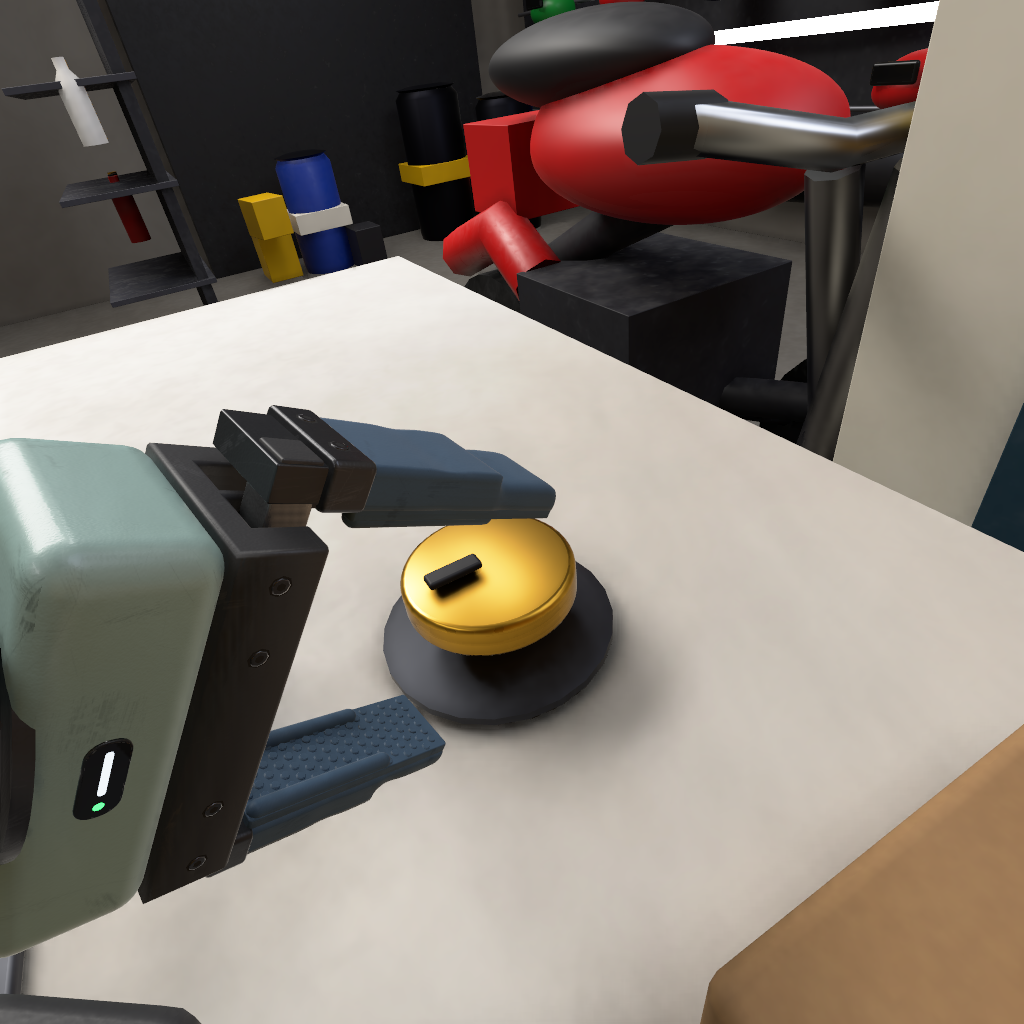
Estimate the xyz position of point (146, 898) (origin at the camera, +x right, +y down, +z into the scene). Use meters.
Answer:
(-0.083, 0.088, 0.140)

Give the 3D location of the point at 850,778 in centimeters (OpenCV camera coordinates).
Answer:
(15.5, 12.2, 28.1)

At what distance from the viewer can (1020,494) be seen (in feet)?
2.11

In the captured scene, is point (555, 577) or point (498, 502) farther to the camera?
point (555, 577)

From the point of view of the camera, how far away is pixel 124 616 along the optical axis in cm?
10.0

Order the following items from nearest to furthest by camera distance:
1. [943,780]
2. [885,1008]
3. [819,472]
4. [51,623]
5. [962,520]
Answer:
[51,623] → [885,1008] → [943,780] → [819,472] → [962,520]

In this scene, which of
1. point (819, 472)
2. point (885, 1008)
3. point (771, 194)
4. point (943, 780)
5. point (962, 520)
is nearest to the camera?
point (885, 1008)

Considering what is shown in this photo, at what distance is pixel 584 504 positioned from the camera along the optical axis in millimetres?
471

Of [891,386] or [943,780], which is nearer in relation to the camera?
[943,780]

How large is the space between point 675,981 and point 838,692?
0.16 metres

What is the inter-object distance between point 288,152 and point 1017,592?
17.073ft

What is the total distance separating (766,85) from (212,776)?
1188mm

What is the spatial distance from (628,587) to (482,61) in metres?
5.80

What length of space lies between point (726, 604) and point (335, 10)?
17.403 ft

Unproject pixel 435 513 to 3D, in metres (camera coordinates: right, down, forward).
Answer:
(-0.020, 0.000, 0.157)

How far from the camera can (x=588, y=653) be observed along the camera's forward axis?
34.0 centimetres

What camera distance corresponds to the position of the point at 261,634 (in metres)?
0.12

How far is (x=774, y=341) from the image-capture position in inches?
55.39

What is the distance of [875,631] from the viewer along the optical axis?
345 mm

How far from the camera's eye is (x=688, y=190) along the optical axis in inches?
40.30

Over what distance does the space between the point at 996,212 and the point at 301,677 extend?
74.5 centimetres

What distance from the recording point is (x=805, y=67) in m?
0.99

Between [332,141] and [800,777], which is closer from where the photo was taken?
[800,777]
